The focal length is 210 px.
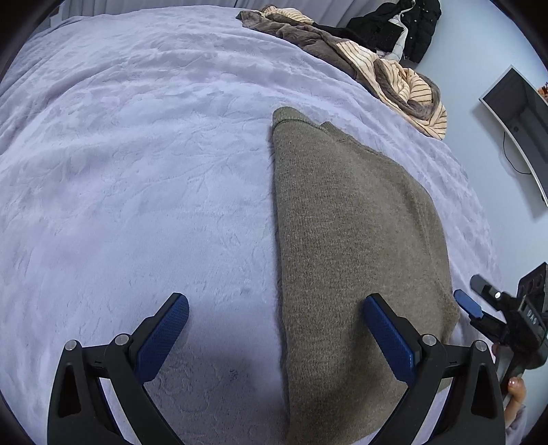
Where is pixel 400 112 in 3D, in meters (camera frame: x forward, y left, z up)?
(0.377, -0.294, 0.287)

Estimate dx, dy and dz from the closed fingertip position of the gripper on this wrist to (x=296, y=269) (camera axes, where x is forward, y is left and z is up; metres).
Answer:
(0.003, -0.013, 0.012)

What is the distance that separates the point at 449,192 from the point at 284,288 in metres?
0.396

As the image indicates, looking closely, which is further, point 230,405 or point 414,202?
point 414,202

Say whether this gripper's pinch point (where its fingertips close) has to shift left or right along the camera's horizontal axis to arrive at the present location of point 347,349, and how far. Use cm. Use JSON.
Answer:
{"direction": "right", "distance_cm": 4.1}

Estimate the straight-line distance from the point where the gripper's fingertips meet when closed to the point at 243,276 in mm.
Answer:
28

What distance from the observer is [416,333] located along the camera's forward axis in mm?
67

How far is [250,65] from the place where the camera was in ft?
0.819

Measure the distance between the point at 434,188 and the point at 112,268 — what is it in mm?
454

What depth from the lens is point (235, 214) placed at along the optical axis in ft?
0.536

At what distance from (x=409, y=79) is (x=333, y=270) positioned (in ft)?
2.231

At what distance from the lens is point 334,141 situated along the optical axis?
195 millimetres

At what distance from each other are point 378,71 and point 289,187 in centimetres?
46.9

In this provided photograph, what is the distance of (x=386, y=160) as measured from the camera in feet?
0.696

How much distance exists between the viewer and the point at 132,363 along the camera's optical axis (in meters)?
0.054

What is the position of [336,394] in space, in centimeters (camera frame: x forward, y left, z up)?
(9.3, -3.5, -9.3)

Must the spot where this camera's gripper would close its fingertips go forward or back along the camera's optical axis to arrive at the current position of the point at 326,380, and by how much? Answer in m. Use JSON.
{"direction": "back", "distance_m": 0.034}

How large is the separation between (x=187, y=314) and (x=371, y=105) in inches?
16.82

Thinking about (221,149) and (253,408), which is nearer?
(253,408)

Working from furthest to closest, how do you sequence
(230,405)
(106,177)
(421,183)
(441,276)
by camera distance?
(421,183) → (441,276) → (106,177) → (230,405)

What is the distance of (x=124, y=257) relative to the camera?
0.401ft

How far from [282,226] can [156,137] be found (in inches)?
5.98

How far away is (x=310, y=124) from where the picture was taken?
0.191m

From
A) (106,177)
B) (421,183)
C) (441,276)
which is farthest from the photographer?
(421,183)

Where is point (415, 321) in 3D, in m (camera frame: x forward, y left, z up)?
(0.136, -0.115, -0.072)

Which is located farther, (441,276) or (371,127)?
(371,127)

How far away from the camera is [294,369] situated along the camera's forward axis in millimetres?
105
